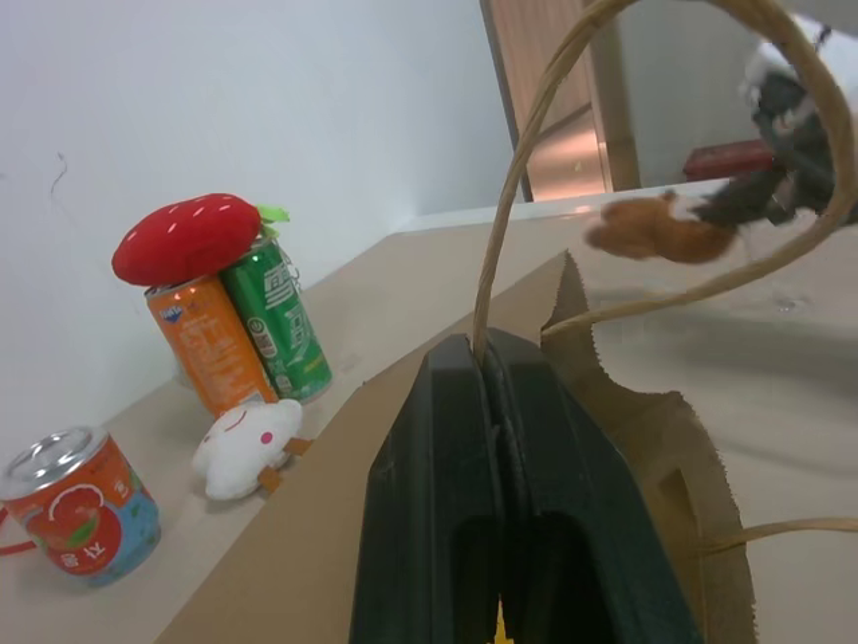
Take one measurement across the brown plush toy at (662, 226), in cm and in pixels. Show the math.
True span ≈ 9.3 cm
Opposite edges: (602, 220), (734, 233)
Apparent span = √((734 − 602)² + (233 − 220)²) = 133 px
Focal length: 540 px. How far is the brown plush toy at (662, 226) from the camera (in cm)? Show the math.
Depth = focal length × true span ÷ apparent span = 540 × 9.3 ÷ 133 = 37.8 cm
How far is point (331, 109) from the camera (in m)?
0.815
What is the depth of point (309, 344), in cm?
47.1
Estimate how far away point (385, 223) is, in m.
0.899
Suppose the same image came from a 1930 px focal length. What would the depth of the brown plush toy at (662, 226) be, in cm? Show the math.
Depth = focal length × true span ÷ apparent span = 1930 × 9.3 ÷ 133 = 135.0 cm
